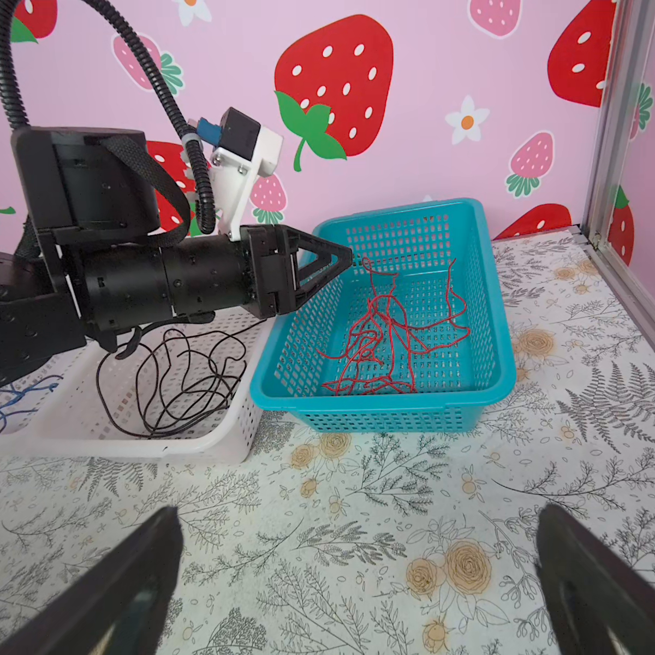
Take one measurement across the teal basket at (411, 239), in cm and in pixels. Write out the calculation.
Physical size ≈ 26.0 cm
Edge pixels: (266, 345), (503, 308)
Size in pixels = √((503 - 266)² + (345 - 308)²) = 240 px
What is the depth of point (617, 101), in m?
0.505
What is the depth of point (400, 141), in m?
0.579
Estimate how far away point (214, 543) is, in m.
0.384
